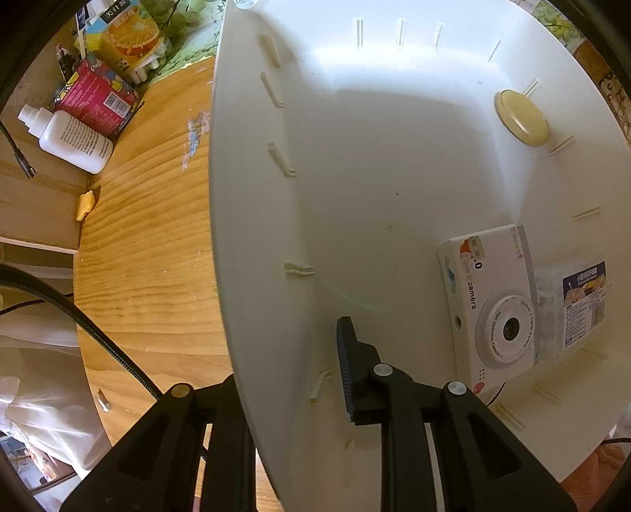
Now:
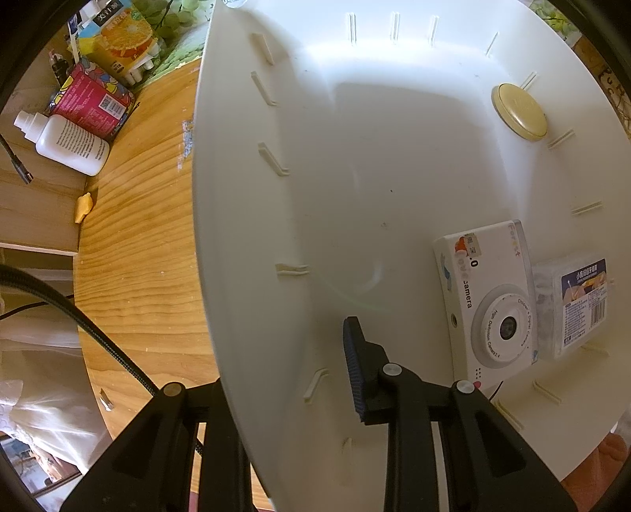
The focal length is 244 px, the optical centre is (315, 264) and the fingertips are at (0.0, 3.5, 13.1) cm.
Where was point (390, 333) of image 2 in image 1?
[393, 334]
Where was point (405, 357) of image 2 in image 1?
[405, 358]
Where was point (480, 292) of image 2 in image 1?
[484, 293]
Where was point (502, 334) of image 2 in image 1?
[505, 335]
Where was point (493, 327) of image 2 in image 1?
[497, 328]
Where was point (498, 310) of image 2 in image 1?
[501, 312]
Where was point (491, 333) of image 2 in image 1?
[495, 334]
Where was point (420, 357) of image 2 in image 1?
[423, 358]
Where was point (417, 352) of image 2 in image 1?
[419, 353]
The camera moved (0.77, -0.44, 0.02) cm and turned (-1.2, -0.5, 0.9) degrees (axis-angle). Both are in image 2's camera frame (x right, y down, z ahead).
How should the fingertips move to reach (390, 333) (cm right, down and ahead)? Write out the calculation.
In image 1: (393, 334)
Lens distortion: small
Corrected for the turn = (393, 334) rotated by (1.2, 0.5, -0.9) degrees = (396, 327)
Shift in x = 396 - 390 = 6 px, too small to triangulate
Estimated depth ~ 21.7 cm
Right of the camera ~ 7.2 cm
Down from the camera ~ 6.6 cm
From the fingertips = (right, down, depth) - fingertips = (7.2, 6.6, 21.7) - (0.0, 3.5, 13.1) = (7.2, 3.1, 8.6) cm
If I closed now, would that point be between the fingertips? no
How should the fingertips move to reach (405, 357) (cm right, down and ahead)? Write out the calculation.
In image 1: (405, 358)
Lens distortion: too large to triangulate
Estimated depth ~ 21.4 cm
Right of the camera ~ 8.8 cm
Down from the camera ~ 9.2 cm
From the fingertips = (right, down, depth) - fingertips = (8.8, 9.2, 21.4) - (0.0, 3.5, 13.1) = (8.8, 5.7, 8.3) cm
If I closed now, would that point be between the fingertips? no
